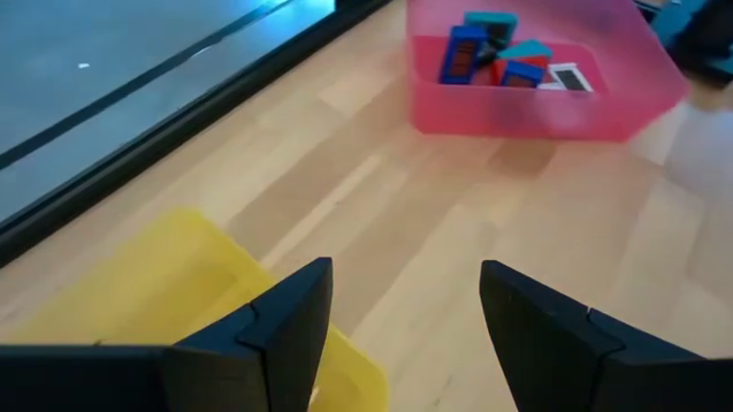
From where this photo was taken, how far away is the spot at pixel (361, 214)?
The camera is 32.6 centimetres from the spot at pixel (361, 214).
What's the camera depth reading for the yellow plastic tray at (150, 291)?
Approximately 27.5 centimetres.
How far is it from the spot at pixel (490, 163) over to the yellow plastic tray at (150, 291)?
My estimate is 31.3 centimetres.
Say the depth of the spot at pixel (490, 163).
Maybe 36.3 centimetres.
